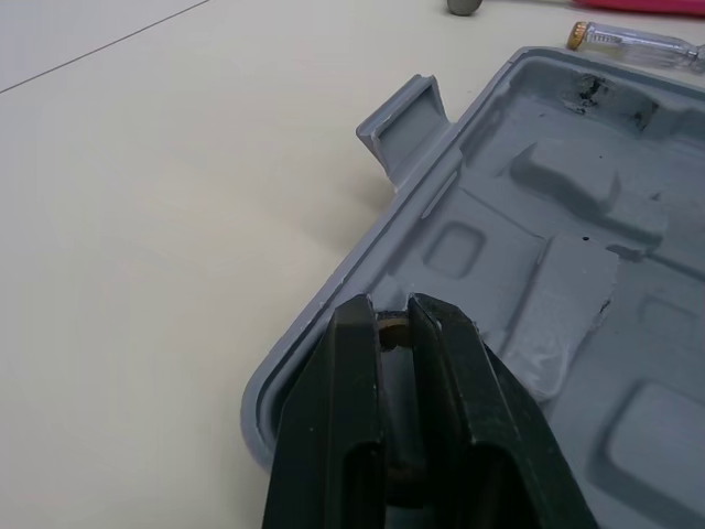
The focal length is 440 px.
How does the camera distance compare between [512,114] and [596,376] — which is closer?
[596,376]

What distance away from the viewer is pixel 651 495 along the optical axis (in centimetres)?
9.0

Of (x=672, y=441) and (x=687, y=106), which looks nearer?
(x=672, y=441)

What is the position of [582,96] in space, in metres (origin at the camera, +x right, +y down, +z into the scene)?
(0.094, -0.069, 0.177)

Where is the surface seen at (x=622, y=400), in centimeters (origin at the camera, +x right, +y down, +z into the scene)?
(6.5, 3.3, 10.3)

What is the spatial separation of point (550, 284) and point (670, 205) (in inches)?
2.78

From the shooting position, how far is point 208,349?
117 millimetres

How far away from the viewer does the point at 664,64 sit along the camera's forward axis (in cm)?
23.1

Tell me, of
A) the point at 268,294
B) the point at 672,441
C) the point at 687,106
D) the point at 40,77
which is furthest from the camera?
the point at 40,77

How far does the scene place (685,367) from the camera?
0.111 metres

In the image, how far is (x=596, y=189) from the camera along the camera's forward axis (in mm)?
134

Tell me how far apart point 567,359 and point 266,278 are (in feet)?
0.280

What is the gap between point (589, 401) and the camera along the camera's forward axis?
103 millimetres

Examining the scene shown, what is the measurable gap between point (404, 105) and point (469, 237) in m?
0.044

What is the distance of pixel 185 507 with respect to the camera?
0.091 meters

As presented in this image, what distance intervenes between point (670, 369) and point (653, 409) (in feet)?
0.050

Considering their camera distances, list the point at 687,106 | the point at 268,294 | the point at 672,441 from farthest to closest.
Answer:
the point at 687,106 → the point at 268,294 → the point at 672,441

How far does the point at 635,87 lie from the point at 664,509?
0.493ft

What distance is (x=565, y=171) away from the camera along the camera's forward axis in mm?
138

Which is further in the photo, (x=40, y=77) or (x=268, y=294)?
(x=40, y=77)

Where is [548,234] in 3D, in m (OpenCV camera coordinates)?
(0.060, -0.009, 0.133)

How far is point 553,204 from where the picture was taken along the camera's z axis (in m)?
0.140
